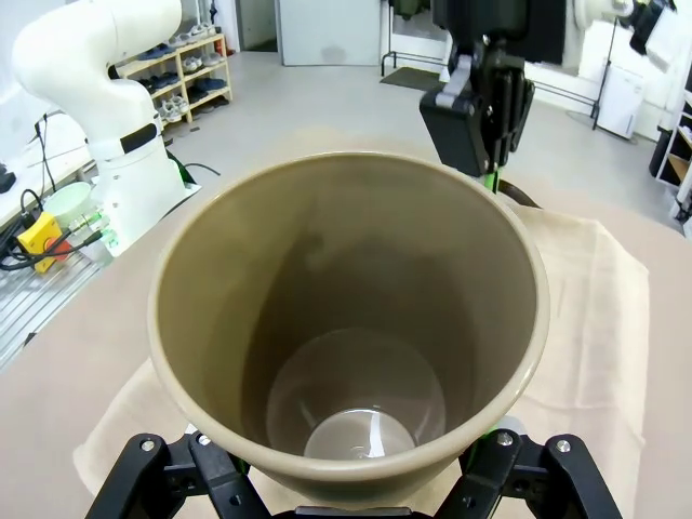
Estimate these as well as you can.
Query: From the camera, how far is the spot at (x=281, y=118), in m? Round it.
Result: 2.69 metres.
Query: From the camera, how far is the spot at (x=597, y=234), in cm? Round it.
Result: 34 centimetres.
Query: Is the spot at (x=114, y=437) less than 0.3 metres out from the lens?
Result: Yes.
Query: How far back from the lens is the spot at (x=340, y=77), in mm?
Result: 3388 millimetres.
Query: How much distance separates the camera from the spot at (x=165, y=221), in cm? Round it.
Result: 39 centimetres.
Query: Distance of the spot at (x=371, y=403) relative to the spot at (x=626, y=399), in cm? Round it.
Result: 21 centimetres.
